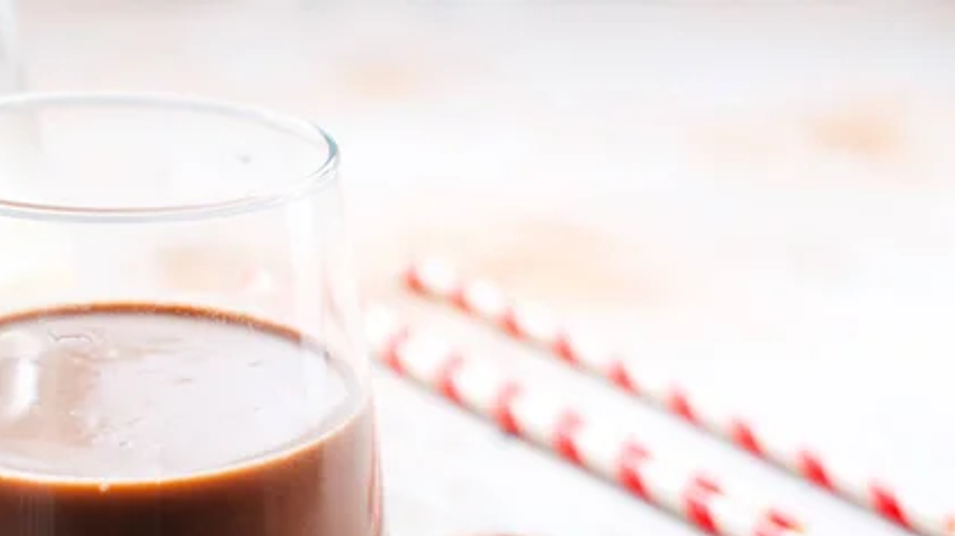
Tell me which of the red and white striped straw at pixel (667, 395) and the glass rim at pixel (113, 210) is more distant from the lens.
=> The red and white striped straw is farther.
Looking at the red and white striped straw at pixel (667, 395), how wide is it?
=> My estimate is 0.6 cm.
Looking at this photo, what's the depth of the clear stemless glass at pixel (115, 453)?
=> It's 40.6 cm away.
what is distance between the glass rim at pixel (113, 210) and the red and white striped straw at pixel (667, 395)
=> About 22.7 cm, straight-line.
